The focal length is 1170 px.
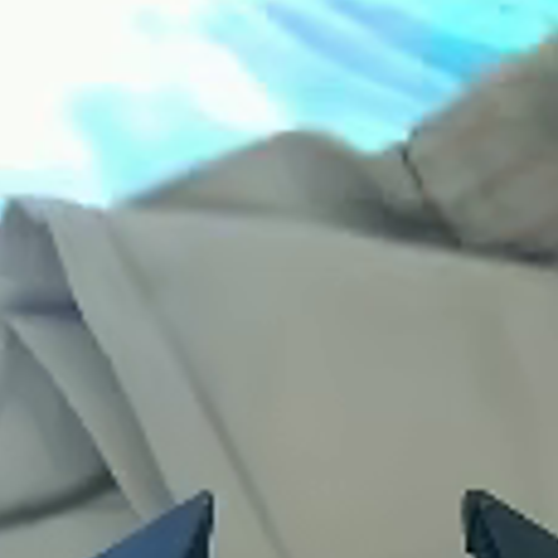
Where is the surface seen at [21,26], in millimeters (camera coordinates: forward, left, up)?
(378, 82, 80)

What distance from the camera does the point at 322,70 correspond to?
386 millimetres

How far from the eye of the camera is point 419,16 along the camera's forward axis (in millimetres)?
390

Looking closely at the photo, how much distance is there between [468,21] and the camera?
39.0 centimetres

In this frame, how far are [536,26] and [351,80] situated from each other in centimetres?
6.5

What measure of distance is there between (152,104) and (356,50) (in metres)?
0.069

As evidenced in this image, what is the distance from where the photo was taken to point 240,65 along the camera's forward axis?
0.385 m

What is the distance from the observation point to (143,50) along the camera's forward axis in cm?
38.2

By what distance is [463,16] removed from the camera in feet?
1.280

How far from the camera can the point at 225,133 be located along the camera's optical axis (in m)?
0.383

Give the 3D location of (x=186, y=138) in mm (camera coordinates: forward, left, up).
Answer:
(381, 30, 45)

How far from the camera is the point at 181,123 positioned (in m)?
0.381

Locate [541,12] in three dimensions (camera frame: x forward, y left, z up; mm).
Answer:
(391, -87, 89)

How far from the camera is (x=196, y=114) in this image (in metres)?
0.382
